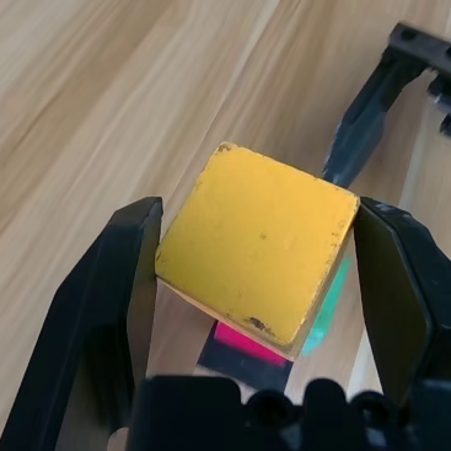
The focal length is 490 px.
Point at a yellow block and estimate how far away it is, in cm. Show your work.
Pixel: (251, 246)
Edges: (219, 319), (290, 167)
Size in the image = √((290 - 219)² + (319 - 167)²) = 168 px
Physical size ≈ 4.1 cm
Depth = focal length × physical size / size in the image = 490 × 4.1 / 168 = 12.0 cm
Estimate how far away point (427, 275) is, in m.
0.090
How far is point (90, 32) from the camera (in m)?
0.390
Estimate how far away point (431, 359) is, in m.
0.081
